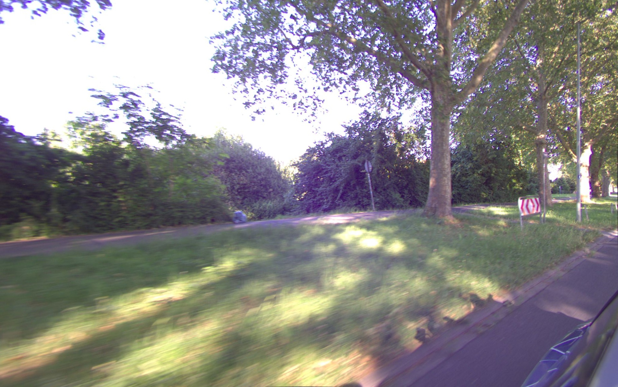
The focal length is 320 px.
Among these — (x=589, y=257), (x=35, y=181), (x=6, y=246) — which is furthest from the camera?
(x=35, y=181)

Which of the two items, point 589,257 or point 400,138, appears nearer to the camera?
point 589,257

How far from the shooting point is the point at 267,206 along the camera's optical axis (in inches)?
883

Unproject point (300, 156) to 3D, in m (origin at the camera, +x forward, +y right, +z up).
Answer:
(24.02, -0.33, 2.38)

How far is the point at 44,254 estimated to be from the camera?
18.0 ft

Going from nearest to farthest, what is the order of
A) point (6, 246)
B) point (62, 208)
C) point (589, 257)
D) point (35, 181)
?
point (6, 246) < point (589, 257) < point (35, 181) < point (62, 208)

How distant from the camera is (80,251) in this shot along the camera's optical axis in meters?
5.70

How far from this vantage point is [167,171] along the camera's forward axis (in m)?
11.7

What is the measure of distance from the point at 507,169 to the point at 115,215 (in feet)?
116

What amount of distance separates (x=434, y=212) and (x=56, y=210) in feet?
38.8

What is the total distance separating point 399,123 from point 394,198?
22.1ft

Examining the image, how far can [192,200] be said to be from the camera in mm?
11759

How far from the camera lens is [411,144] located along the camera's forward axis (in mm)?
21609

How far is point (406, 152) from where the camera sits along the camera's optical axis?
22.3 meters

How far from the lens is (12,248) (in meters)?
6.49

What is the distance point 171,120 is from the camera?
10.5m

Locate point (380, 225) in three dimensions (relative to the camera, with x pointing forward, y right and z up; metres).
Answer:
(9.50, 2.26, -1.03)

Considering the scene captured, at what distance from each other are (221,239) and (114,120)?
707cm

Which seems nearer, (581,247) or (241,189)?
(581,247)

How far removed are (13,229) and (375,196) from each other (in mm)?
16269

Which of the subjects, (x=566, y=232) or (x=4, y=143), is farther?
(x=566, y=232)

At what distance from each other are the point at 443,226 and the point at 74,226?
10.5 metres

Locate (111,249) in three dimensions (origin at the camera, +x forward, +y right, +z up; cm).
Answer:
(574, -347, -102)
